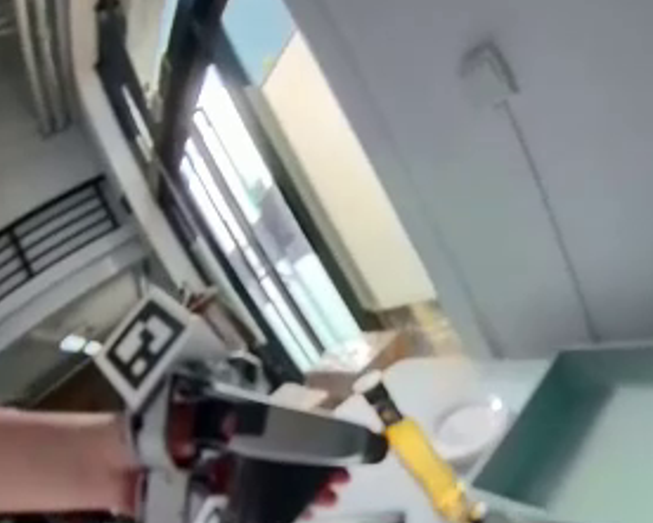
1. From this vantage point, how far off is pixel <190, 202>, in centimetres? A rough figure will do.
The camera is 324cm from pixel <190, 202>.
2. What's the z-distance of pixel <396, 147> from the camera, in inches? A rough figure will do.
Looks like 32in.
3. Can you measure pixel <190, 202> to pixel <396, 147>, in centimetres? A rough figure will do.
Around 278cm, point to point.
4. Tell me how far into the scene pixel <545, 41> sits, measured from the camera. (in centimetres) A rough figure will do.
Maybe 48cm.
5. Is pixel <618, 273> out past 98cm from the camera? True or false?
false
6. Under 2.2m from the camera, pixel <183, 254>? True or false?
false
